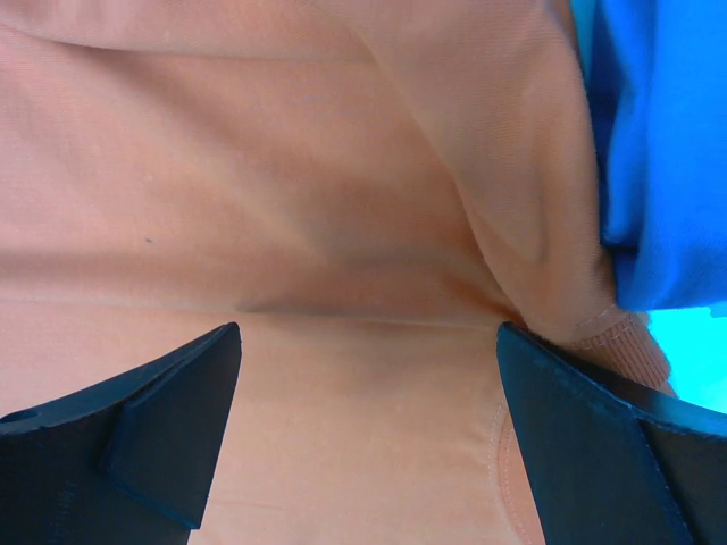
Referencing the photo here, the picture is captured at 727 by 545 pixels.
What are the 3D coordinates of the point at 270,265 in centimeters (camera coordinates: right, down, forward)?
(-3.5, -0.5, 15.6)

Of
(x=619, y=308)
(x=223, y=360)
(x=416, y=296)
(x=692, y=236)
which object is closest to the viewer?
(x=692, y=236)

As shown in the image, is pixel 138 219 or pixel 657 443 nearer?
pixel 657 443

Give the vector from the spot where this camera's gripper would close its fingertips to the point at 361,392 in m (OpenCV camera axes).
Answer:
(-0.003, 0.026, 0.025)

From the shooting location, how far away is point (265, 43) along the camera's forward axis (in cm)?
12.1

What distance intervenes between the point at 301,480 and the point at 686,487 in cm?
17.6

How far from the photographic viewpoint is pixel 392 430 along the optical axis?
0.181 metres

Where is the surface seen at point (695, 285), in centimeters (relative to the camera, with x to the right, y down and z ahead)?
(6.3, 0.1, 8.6)

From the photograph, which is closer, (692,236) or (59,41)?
(692,236)

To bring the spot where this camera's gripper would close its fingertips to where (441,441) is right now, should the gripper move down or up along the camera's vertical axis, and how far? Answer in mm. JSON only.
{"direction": "down", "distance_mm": 47}

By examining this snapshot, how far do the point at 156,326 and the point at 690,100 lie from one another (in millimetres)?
182

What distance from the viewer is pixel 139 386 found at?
0.293 feet

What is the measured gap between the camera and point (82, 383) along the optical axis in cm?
20.2

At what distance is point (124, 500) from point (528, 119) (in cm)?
11.4

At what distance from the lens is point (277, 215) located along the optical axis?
0.147 meters

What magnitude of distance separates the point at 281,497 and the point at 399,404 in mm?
88

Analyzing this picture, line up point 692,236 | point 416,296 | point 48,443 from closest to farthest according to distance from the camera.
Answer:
point 48,443 < point 692,236 < point 416,296

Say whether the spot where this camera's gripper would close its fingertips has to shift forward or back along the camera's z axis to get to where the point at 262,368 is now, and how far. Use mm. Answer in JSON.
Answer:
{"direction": "forward", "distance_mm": 29}

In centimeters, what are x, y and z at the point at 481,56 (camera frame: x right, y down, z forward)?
(2.5, -5.1, 10.1)

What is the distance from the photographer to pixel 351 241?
0.480 ft

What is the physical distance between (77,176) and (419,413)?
0.151 metres

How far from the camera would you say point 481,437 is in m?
0.174

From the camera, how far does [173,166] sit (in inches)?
5.74

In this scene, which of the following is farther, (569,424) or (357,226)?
(357,226)

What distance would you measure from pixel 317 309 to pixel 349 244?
0.095ft

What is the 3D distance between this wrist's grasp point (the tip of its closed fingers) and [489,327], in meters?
0.041

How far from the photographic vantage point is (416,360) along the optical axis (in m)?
0.163
